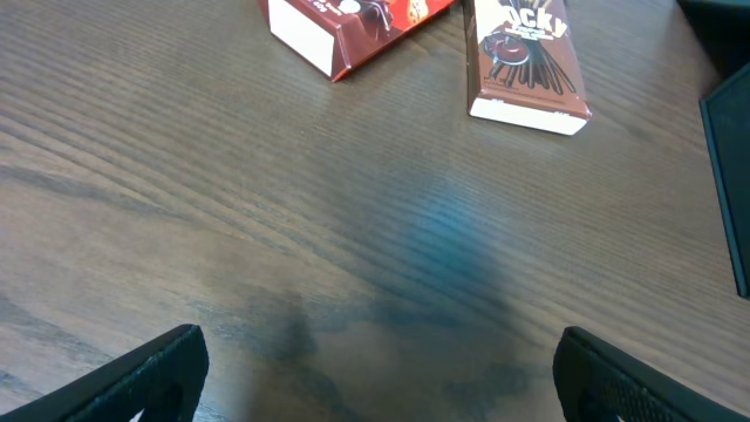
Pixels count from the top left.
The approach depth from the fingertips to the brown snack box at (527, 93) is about eighteen centimetres.
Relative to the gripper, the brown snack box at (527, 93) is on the right.
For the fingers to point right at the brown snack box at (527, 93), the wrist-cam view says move up.
